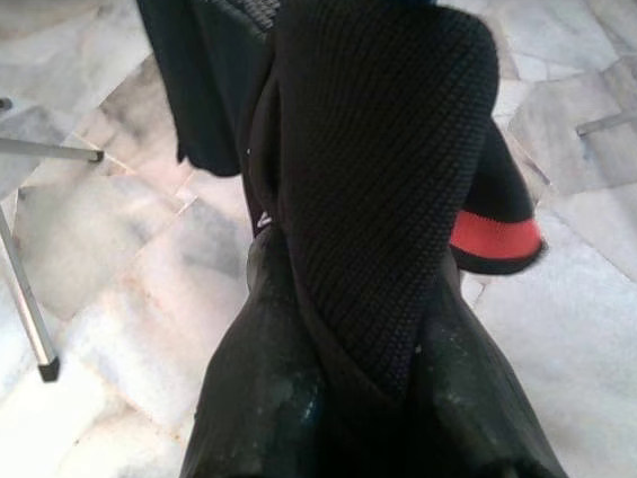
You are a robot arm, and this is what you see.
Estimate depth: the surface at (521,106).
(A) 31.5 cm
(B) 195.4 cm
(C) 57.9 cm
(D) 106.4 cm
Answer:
(D) 106.4 cm
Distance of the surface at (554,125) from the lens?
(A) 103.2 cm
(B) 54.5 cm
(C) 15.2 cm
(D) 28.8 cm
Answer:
(A) 103.2 cm
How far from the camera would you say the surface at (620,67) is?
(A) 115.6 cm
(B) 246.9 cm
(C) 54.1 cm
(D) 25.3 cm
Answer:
(A) 115.6 cm
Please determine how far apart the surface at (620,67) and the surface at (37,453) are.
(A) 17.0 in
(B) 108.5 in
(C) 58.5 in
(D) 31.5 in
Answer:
(C) 58.5 in
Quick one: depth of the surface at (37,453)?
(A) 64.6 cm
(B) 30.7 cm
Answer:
(A) 64.6 cm
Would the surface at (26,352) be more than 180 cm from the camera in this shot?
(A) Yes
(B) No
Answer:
(B) No
